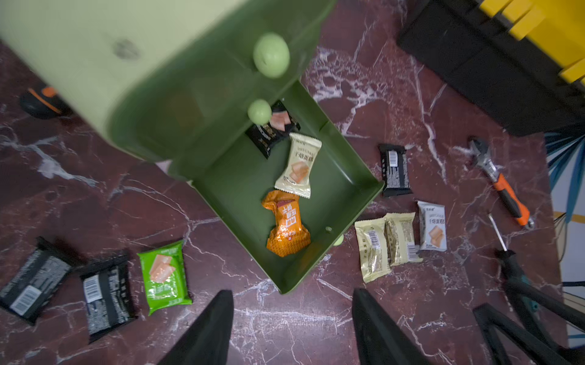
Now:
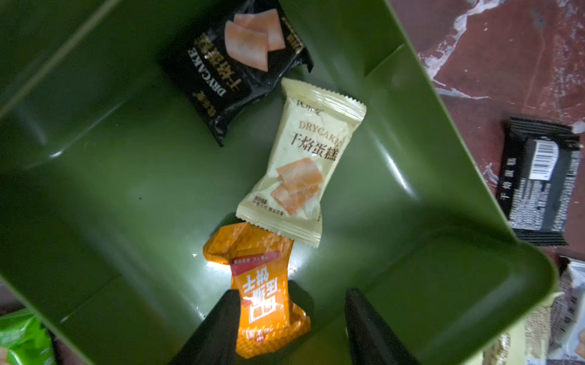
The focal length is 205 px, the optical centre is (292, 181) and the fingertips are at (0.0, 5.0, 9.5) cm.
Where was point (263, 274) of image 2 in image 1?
[289, 206]
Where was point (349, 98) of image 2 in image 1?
[314, 138]
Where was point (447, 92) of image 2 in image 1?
[353, 135]
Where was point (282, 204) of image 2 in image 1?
[294, 179]
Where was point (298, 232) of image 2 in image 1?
[301, 192]
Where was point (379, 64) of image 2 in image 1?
[323, 127]
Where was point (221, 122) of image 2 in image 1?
[269, 149]
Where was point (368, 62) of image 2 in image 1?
[320, 126]
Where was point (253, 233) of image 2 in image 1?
[282, 193]
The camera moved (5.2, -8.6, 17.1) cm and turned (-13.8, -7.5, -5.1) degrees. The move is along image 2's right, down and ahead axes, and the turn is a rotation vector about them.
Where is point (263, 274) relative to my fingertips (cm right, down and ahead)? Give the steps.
Match in image 1: (289, 206)
Lens distortion: small
Without the rotation = (289, 206) rotated by (13.8, 7.5, 5.1) degrees = (316, 157)
Disparity in y = 157 - 274 = -117 px
Pixels from centre = 157 - 181 = -24 px
Depth = (focal length × move down - pixels from centre × move ahead) / disparity = (205 × (-8.6) - (-24) × 17.1) / (-117) = (-1763 - (-410.4)) / (-117) = -1352.6 / (-117) = 11.6 cm
Right of the camera ≈ -1.6 cm
Down from the camera ≈ 4.9 cm
Offset = (right, down, depth) - fingertips = (-1.6, 4.9, 11.6) - (0.0, 5.0, 9.5) = (-1.6, -0.1, 2.1) cm
Between the fingers? no
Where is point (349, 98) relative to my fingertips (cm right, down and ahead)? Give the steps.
Match in image 1: (314, 138)
Lens distortion: small, but non-square pixels can throw off triangulation
Depth by eye ≈ 12.1 cm
Right of the camera ≈ 3.4 cm
Down from the camera ≈ -4.6 cm
Offset = (right, down, depth) - fingertips = (3.4, -4.6, 12.1) - (0.0, 5.0, 9.5) = (3.4, -9.6, 2.6) cm
Between the fingers? no
